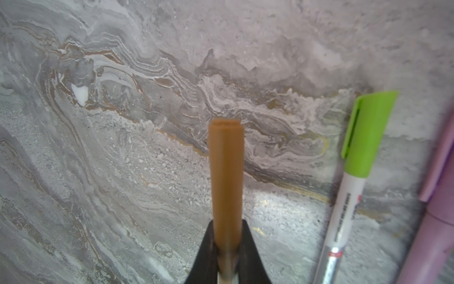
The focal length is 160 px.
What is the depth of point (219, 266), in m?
0.07
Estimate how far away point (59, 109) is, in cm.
15.9
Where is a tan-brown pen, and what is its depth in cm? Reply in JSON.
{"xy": [226, 219], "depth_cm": 6.2}
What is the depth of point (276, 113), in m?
0.10
